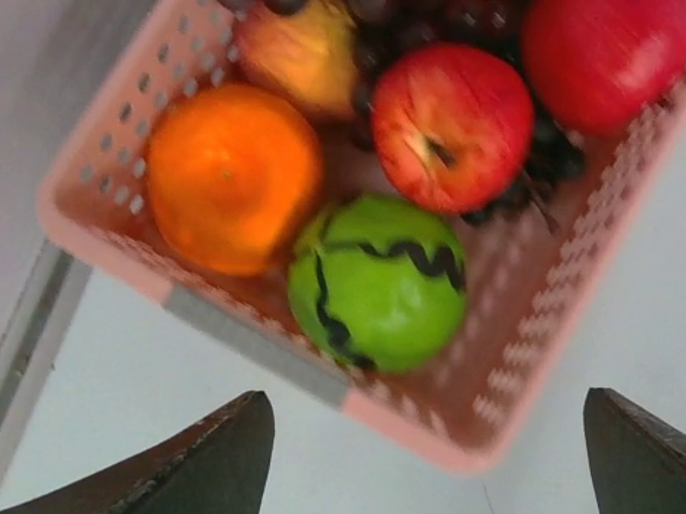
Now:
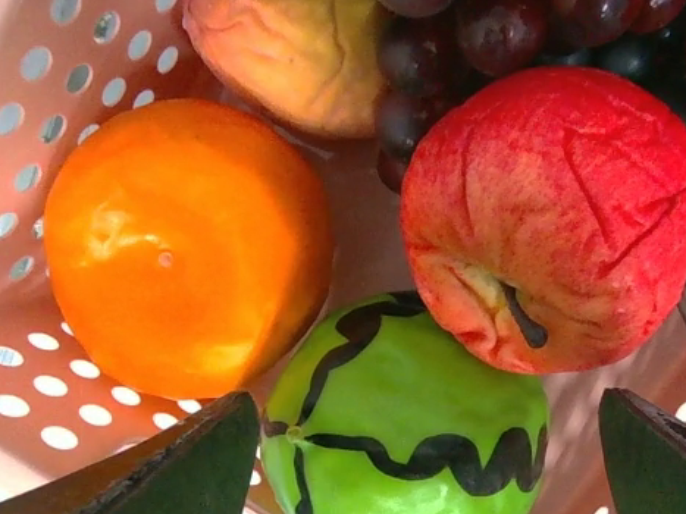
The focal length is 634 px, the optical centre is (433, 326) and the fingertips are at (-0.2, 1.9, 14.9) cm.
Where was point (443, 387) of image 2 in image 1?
[402, 217]
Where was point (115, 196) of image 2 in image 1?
[201, 130]
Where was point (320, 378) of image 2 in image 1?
[329, 219]
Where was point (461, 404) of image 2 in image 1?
[414, 224]
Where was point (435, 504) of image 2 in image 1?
[403, 282]
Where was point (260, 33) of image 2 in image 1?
[288, 43]
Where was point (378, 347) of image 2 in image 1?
[362, 202]
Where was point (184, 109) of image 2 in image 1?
[241, 87]
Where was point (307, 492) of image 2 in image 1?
[325, 284]
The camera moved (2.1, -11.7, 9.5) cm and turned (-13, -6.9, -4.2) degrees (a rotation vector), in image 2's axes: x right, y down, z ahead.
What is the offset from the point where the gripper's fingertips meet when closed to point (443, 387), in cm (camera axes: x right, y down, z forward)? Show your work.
Match in image 1: (402, 217)
Lens distortion: small
Corrected for the turn = (402, 217) rotated by (13, 6.9, 4.2) degrees = (493, 60)
Disparity in y = 60 − 387 = -327 px
Pixels from centre = 60 − 326 = -266 px
Depth = (focal length × move down − pixels from centre × move ahead) ÷ disparity = (634 × (-11.7) − (-266) × 9.5) ÷ (-327) = (-7417.8 − (-2527)) ÷ (-327) = -4890.8 ÷ (-327) = 15.0 cm
Right of the camera = (x − centre x) × depth ÷ focal length = (443 − 433) × 15.0 ÷ 634 = 0.2 cm
Down from the camera = (y − centre y) × depth ÷ focal length = (387 − 326) × 15.0 ÷ 634 = 1.4 cm
Offset = (right, down, depth) − fingertips = (0.2, 1.4, 15.0) − (-0.2, 1.9, 14.9) = (0.4, -0.5, 0.1) cm
Between the fingers? yes
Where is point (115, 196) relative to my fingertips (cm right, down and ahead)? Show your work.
Match in image 1: (201, 130)
Lens distortion: small
Corrected for the turn = (201, 130) rotated by (13, 6.9, 4.2) degrees = (286, -47)
Disparity in y = -47 − 196 = -243 px
Pixels from centre = -47 − 326 = -373 px
Depth = (focal length × move down − pixels from centre × move ahead) ÷ disparity = (634 × (-11.7) − (-373) × 9.5) ÷ (-243) = (-7417.8 − (-3543.5)) ÷ (-243) = -3874.3 ÷ (-243) = 15.9 cm
Right of the camera = (x − centre x) × depth ÷ focal length = (115 − 433) × 15.9 ÷ 634 = -8.0 cm
Down from the camera = (y − centre y) × depth ÷ focal length = (196 − 326) × 15.9 ÷ 634 = -3.3 cm
Offset = (right, down, depth) − fingertips = (-8.0, -3.3, 15.9) − (-0.2, 1.9, 14.9) = (-7.8, -5.2, 1.0) cm
Between the fingers? no
